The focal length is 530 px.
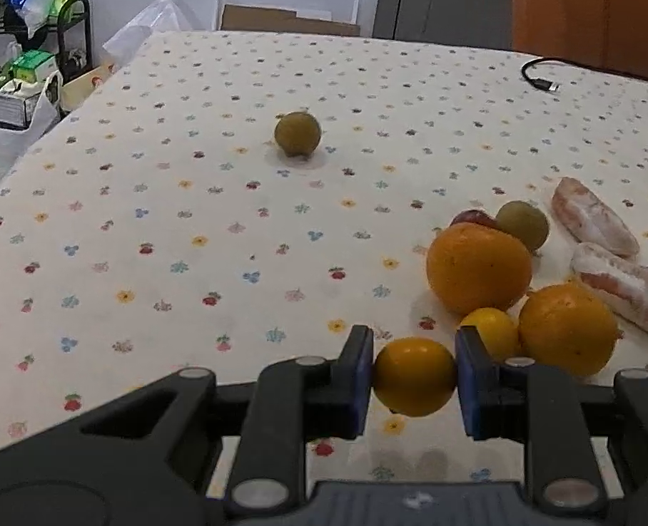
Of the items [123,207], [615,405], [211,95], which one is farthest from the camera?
[211,95]

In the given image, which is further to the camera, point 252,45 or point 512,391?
point 252,45

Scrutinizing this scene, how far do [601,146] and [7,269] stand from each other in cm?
40.5

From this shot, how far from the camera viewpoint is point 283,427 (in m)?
0.082

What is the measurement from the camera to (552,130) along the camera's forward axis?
14.89 inches

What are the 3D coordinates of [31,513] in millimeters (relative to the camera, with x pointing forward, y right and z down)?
(56, -39, 33)

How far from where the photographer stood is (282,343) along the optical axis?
0.672 feet

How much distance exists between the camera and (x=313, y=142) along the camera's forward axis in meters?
0.313

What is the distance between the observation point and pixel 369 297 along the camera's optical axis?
0.227 metres

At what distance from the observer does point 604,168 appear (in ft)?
1.106

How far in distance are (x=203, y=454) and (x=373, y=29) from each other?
173.1 cm

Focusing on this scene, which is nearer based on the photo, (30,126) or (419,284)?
(419,284)

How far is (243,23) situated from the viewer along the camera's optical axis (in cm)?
157.6

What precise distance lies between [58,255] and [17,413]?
88mm

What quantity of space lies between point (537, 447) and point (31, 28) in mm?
1833

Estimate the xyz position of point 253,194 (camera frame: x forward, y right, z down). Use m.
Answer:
(0.282, -0.038, -0.036)

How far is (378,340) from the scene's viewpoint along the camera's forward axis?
0.209 m

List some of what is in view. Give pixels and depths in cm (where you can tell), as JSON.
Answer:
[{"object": "orange chair", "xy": [607, 8], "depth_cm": 65.7}, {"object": "flowered tablecloth", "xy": [173, 251], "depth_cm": 24.1}, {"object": "small yellow-orange fruit", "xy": [414, 390], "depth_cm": 12.8}, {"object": "small yellow fruit", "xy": [492, 330]}, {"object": "green fruit", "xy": [524, 224]}]
